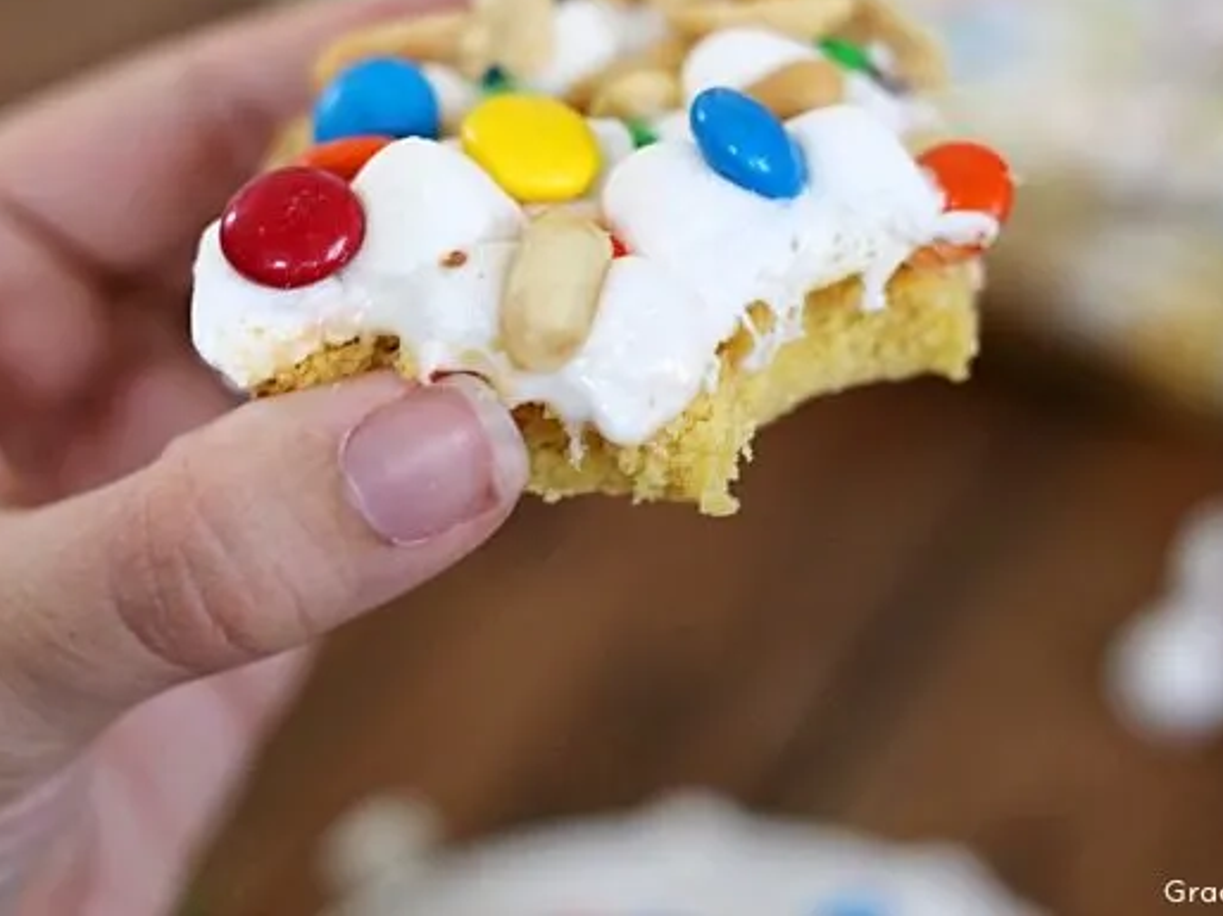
Test: the peanut at pixel (553, 289) width greater than 0.02 m?

no

Quick question, how long is the peanut at pixel (553, 289)? (Unit: m) Just the number.

0.014

Measure the width of the m&m candy at pixel (291, 227) from the image. (Unit: m) Just the number.

0.013

Work out how far the salted peanut at pixel (769, 13) is from the camera's viewpoint. (Unit: m) Just the number.

0.319

i need the depth for the peanut at pixel (553, 289)
(Unit: m) Just the number.

0.278

